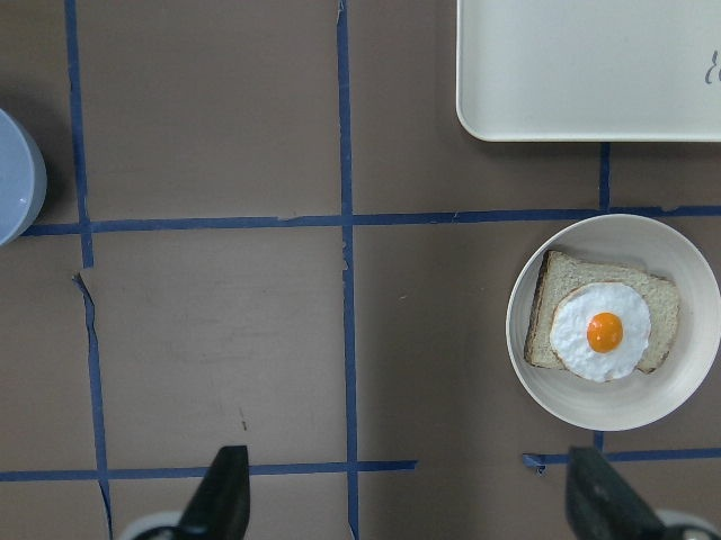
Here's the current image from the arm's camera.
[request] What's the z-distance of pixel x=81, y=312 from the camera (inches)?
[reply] About 19.1in from the camera.
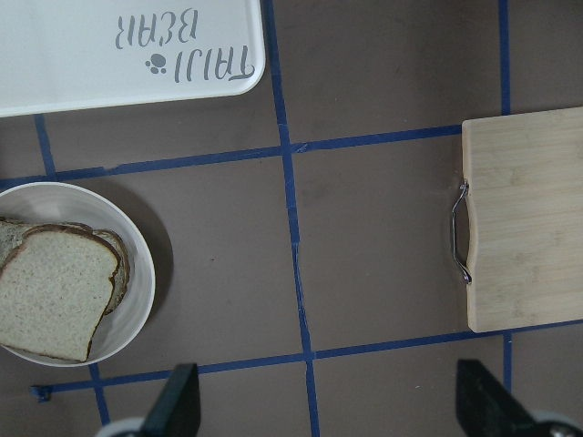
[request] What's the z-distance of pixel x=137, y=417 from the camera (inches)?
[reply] About 19.6in from the camera.
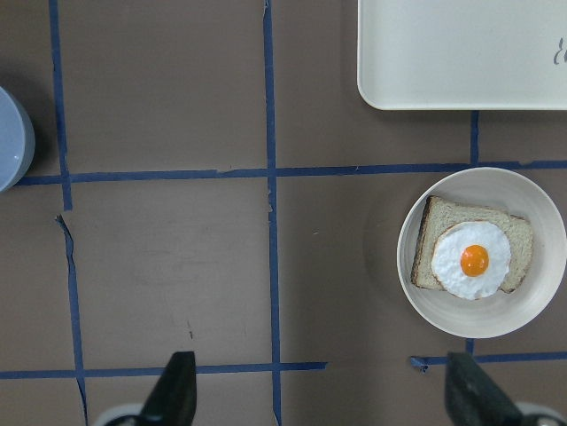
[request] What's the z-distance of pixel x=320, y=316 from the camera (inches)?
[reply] About 19.7in from the camera.
